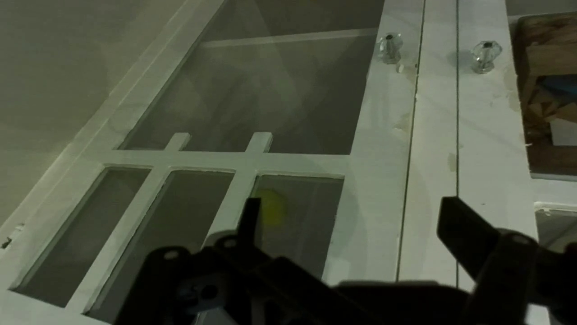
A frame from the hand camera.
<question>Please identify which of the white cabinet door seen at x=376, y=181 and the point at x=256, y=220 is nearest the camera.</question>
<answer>The point at x=256, y=220.</answer>
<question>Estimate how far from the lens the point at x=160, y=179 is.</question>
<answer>~42.2cm.</answer>
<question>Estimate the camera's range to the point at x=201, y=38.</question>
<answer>~66.8cm.</answer>
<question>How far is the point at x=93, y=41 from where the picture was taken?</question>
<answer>~56.4cm.</answer>
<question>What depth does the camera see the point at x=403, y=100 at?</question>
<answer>~37.8cm.</answer>
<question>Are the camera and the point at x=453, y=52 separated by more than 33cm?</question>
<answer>Yep.</answer>
